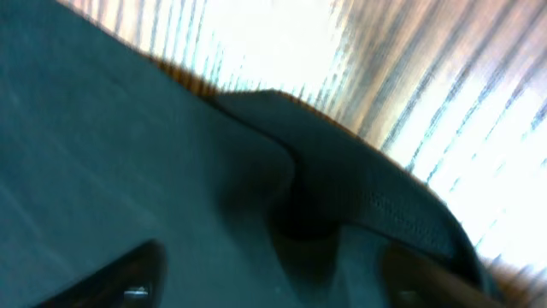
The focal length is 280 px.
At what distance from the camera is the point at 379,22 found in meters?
0.09

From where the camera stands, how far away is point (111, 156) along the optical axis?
13.3cm

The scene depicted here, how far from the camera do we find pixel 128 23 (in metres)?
0.11

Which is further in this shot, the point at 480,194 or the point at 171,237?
the point at 171,237

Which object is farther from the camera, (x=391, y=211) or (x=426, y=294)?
(x=391, y=211)

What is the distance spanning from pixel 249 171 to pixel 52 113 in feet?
0.33

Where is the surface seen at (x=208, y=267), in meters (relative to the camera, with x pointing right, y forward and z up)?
(-0.032, 0.141, -0.058)

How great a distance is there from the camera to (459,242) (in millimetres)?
108

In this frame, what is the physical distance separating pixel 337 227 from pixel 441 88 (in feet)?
0.21

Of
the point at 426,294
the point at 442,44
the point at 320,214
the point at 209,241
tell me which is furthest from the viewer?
the point at 209,241

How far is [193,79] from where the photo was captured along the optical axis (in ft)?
0.37

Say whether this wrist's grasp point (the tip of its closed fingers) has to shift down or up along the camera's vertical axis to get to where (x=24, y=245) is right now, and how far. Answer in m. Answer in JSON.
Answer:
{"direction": "down", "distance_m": 0.025}

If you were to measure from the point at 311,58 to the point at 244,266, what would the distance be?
3.94 inches

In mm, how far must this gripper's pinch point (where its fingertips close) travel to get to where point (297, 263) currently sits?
37

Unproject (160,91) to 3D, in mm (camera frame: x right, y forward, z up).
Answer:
(-46, 114, 25)

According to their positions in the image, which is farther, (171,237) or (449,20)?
(171,237)

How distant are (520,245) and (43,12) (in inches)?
8.39

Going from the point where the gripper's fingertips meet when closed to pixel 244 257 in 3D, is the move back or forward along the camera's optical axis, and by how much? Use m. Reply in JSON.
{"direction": "forward", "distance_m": 0.038}

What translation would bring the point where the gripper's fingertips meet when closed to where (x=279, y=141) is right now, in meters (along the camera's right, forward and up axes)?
(0.003, 0.014, 0.039)

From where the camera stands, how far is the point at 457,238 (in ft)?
0.35

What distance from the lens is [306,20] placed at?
96 millimetres

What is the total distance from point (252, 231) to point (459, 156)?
0.09 metres

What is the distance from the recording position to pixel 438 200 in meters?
0.11

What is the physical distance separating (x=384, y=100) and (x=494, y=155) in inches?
1.71

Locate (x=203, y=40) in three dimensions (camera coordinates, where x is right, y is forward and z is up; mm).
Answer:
(-26, 106, 43)

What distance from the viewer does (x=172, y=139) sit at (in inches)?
4.75

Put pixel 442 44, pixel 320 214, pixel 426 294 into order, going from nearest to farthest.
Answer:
pixel 426 294
pixel 442 44
pixel 320 214
